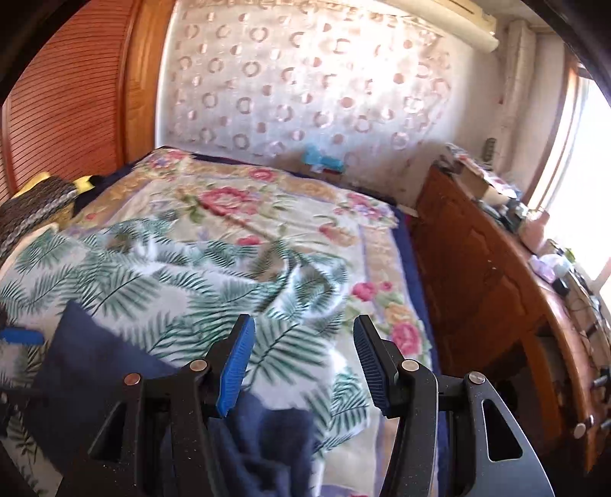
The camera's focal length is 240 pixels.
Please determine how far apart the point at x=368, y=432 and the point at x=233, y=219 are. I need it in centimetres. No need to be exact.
approx. 78 centimetres
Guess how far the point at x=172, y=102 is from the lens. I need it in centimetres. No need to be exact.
approx. 146 centimetres
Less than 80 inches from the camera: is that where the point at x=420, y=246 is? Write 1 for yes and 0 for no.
1
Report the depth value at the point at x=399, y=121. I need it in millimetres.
approx. 1391 millimetres
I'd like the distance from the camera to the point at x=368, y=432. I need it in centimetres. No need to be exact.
approx. 37 centimetres
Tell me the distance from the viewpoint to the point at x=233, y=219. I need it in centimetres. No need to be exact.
approx. 82 centimetres
